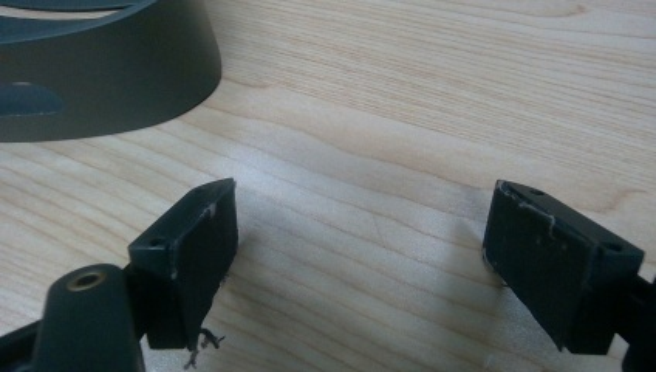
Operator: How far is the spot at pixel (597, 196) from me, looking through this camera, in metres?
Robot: approximately 0.14 m
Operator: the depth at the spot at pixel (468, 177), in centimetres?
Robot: approximately 14 cm
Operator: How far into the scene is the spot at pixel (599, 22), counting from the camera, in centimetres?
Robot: approximately 19 cm
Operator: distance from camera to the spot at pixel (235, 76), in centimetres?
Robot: approximately 17 cm
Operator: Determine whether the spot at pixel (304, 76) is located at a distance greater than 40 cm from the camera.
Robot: no
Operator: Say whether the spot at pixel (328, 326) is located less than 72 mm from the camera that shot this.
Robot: no
